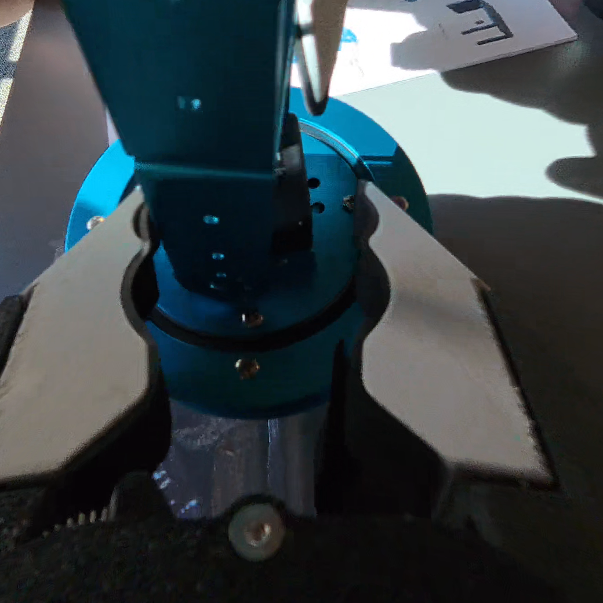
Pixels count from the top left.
**Is the gap between the camera and the surface at x=230, y=62 smaller than 20 cm? (Y/N)**
Y

**Estimate the true distance between the surface at x=230, y=62 and the surface at x=296, y=227. Reply in plain English.**
6.0 cm or so.

**Does the surface at x=380, y=272 fall at a range of less than 21 cm from the camera? (Y/N)**
Y

